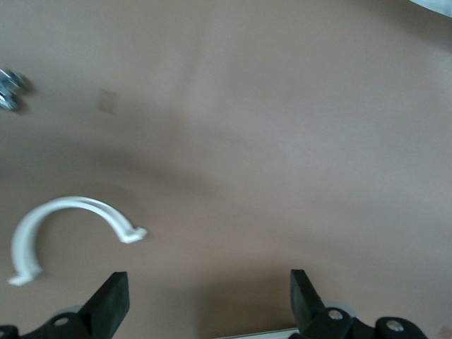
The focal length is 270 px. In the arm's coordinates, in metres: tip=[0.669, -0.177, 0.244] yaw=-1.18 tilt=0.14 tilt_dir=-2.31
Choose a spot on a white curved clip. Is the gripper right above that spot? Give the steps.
White curved clip: pixel (71, 205)
Spot straight below the gripper: (210, 177)
Error right in the image ~ -0.202 m
Error up in the image ~ -0.030 m
Image right, in the arm's axes = (cos(yaw), sin(yaw)) = (cos(-1.18), sin(-1.18)) = (0.381, -0.925)
Image up, in the arm's axes = (-sin(yaw), cos(yaw)) = (0.925, 0.381)
Move = error right * image right + error up * image up = -0.202 * (0.381, -0.925) + (-0.030) * (0.925, 0.381) = (-0.105, 0.175) m
Target = tip + move = (0.669, -0.177) + (-0.105, 0.175) = (0.564, -0.002) m
Distance to move = sqrt((-0.105)**2 + 0.175**2) = 0.204 m
Lined up (within 0.02 m)? 0.204 >= 0.02, so no
